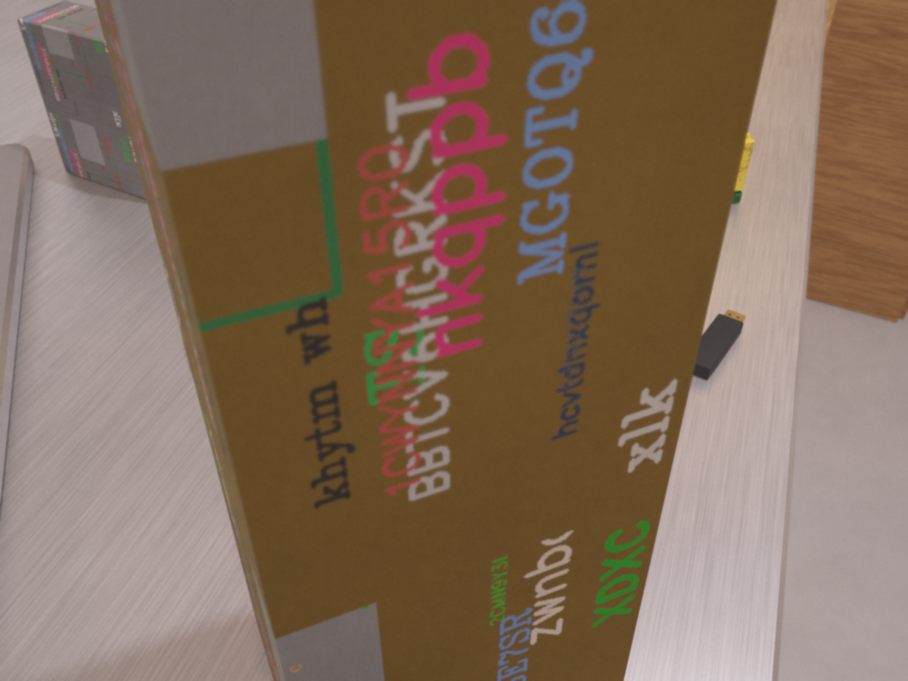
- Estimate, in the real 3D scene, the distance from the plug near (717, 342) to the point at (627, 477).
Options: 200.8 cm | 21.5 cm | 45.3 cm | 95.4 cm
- 21.5 cm
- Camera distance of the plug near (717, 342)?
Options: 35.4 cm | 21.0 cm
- 35.4 cm
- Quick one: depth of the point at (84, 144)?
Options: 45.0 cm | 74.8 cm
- 45.0 cm
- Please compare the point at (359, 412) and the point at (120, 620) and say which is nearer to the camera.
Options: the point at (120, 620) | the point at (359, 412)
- the point at (359, 412)
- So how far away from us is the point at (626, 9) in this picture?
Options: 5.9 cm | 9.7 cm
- 9.7 cm
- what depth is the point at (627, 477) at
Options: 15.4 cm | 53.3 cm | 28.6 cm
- 15.4 cm
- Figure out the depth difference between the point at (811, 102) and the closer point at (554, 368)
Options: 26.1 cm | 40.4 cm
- 40.4 cm
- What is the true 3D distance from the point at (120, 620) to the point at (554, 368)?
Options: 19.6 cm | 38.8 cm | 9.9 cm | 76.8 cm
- 19.6 cm
